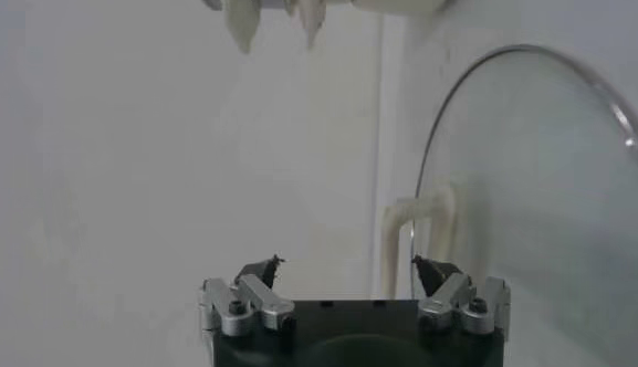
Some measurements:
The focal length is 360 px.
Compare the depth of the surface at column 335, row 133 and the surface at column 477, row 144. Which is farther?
surface at column 335, row 133
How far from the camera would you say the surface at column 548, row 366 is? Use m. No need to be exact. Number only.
0.18
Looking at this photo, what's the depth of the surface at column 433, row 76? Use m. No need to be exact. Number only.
0.37
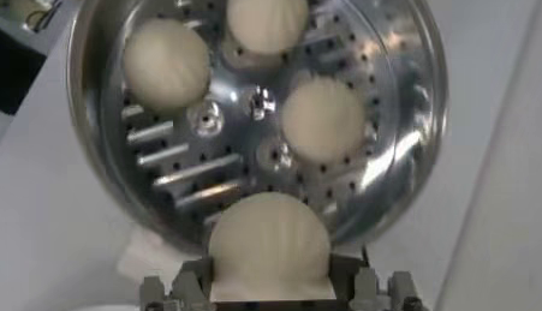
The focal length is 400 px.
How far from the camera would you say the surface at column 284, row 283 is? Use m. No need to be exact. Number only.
0.22
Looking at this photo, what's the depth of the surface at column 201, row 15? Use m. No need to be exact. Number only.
0.38
